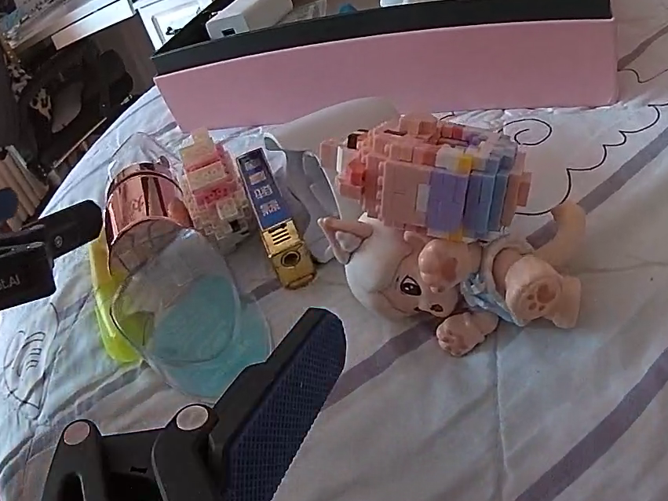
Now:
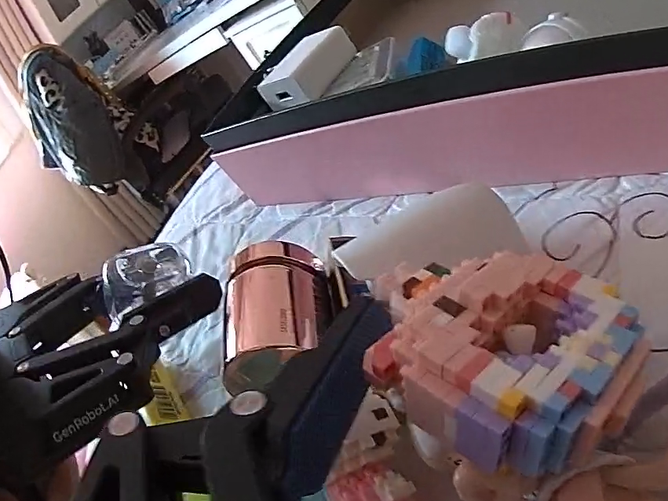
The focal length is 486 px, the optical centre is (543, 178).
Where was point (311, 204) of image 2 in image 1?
[238, 128]
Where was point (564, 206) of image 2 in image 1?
hidden
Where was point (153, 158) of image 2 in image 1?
[44, 126]
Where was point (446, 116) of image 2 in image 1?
[378, 46]
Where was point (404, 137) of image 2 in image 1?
[340, 63]
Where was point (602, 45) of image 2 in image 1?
[505, 1]
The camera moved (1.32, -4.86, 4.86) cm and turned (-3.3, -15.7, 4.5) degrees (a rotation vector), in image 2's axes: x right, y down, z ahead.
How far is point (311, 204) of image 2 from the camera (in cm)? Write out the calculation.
Same point in image 1: (238, 128)
Lens distortion: too large to triangulate
Depth by eye ≈ 24.1 cm
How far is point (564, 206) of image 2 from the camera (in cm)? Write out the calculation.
Same point in image 1: hidden, so can't triangulate
Depth by eye ≈ 18.1 cm
